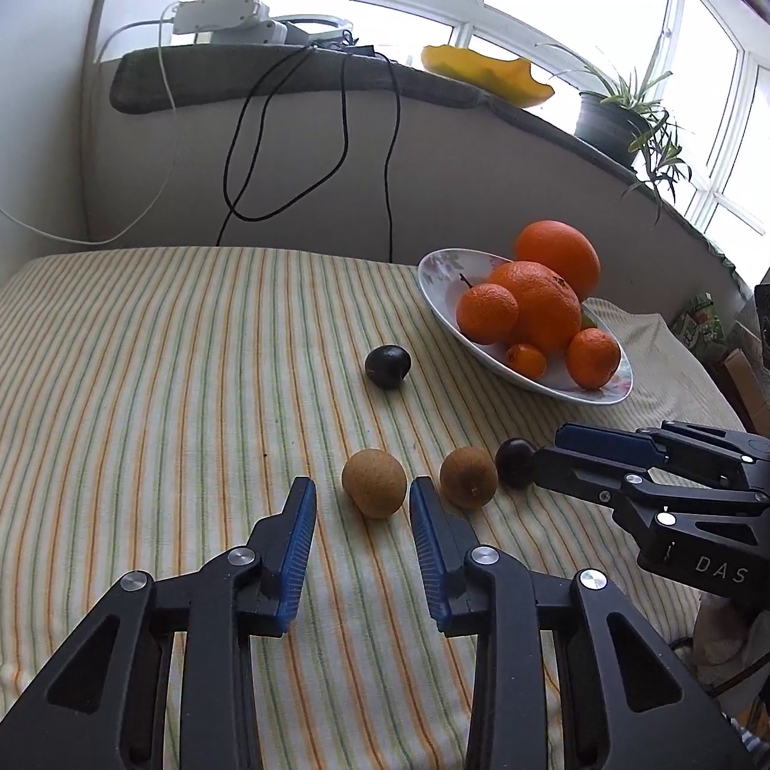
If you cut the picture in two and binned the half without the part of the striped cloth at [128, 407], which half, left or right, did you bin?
Right.
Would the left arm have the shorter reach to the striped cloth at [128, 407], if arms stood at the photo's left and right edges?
Yes.
